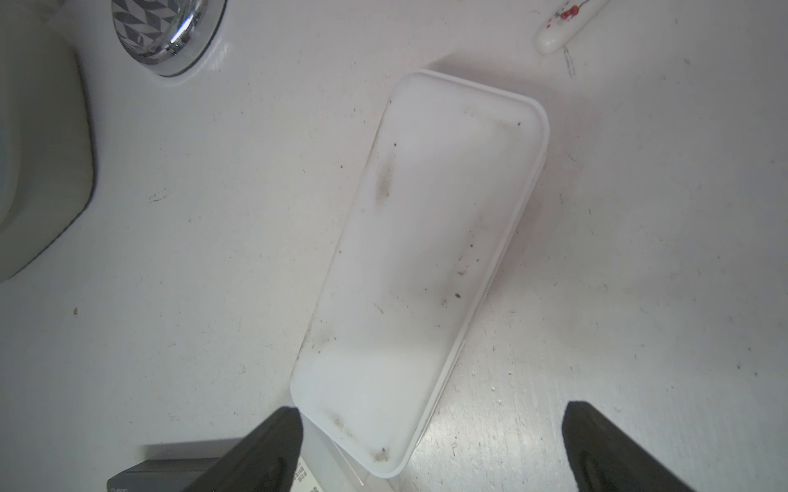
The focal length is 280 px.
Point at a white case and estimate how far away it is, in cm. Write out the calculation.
Position in the image: (418, 263)
Edges: (347, 453), (483, 85)
Apparent size = √((483 − 347)² + (453 − 85)²) = 392 px
Real size ≈ 20.4 cm
Depth = focal length × real size ÷ apparent size = 280 × 20.4 ÷ 392 = 14.6 cm
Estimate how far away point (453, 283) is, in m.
0.141
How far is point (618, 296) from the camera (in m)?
0.141
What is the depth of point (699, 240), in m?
0.130
